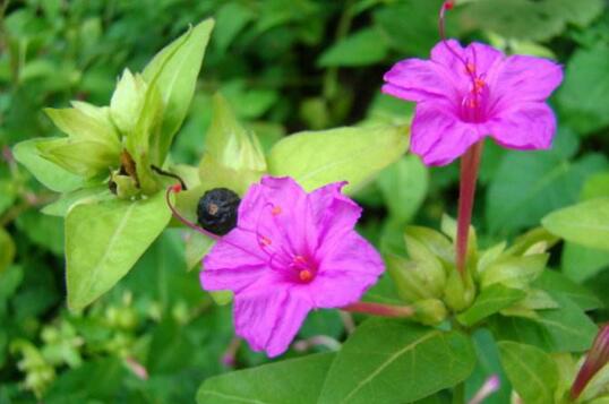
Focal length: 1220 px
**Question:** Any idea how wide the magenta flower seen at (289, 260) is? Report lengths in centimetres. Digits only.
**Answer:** 2.5

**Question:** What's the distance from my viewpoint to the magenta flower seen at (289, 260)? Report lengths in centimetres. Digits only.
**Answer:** 19.5

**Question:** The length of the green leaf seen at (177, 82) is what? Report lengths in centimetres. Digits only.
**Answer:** 2.6

